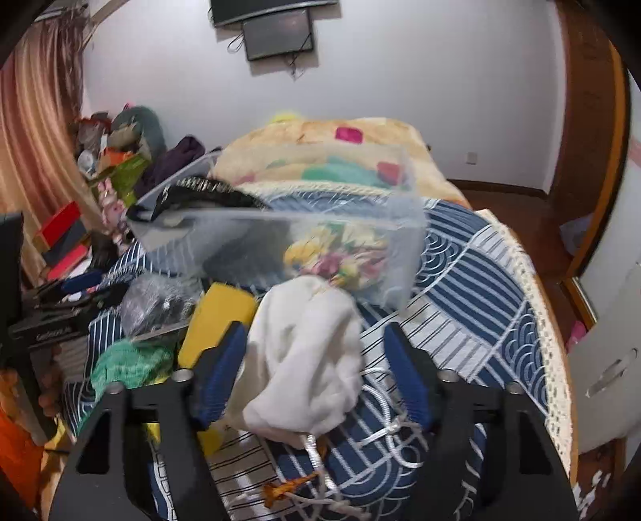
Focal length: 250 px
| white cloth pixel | (304, 353) |
